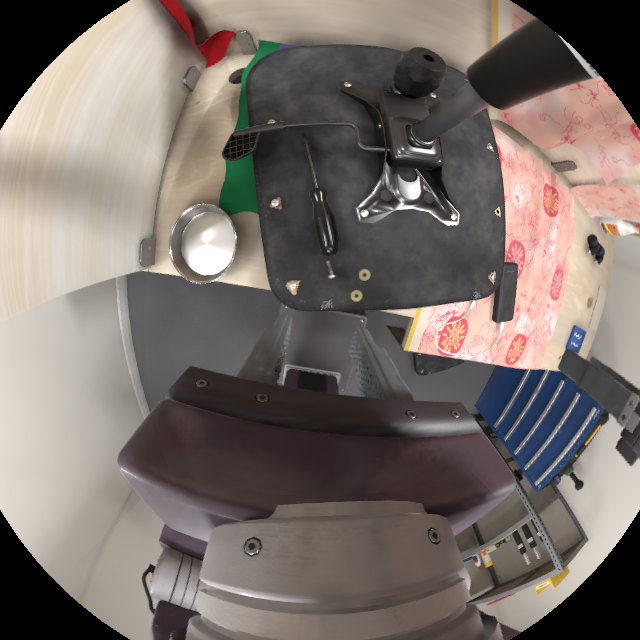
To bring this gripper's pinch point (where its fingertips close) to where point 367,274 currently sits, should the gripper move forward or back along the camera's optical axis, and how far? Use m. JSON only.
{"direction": "forward", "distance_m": 0.151}

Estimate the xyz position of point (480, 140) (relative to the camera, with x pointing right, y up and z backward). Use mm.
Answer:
(300, 336, -244)

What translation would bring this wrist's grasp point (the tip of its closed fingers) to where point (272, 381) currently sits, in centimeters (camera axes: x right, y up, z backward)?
(-2.3, -1.6, 8.8)

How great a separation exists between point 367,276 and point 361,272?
11mm

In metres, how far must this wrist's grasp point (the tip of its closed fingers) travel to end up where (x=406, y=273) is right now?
0.22

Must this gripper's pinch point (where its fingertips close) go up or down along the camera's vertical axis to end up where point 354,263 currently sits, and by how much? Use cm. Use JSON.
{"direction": "up", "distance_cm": 9.8}

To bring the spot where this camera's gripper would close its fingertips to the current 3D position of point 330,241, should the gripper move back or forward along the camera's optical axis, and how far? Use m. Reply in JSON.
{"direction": "forward", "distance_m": 0.110}

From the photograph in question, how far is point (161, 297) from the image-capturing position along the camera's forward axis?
1.19 m

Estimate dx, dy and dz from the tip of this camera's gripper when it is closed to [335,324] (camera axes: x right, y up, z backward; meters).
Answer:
(0.067, -0.008, -0.807)

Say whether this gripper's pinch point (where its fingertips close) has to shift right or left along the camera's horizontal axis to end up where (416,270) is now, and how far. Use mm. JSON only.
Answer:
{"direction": "right", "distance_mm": 155}

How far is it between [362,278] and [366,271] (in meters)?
0.01

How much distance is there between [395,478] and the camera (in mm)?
43

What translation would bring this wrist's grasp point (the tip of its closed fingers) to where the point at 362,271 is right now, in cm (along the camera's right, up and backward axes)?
(6.4, 8.6, -15.0)

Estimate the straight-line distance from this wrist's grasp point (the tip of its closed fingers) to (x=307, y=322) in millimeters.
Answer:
806

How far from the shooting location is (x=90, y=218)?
0.633ft

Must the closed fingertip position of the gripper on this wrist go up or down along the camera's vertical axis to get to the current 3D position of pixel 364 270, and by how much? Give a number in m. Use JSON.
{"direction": "up", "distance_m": 0.088}

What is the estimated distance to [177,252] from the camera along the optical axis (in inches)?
14.71

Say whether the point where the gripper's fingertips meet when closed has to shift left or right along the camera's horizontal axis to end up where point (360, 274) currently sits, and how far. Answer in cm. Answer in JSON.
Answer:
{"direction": "right", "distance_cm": 6.1}

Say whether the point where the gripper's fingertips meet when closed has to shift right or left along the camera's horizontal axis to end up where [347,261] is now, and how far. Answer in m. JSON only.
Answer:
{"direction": "right", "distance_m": 0.040}
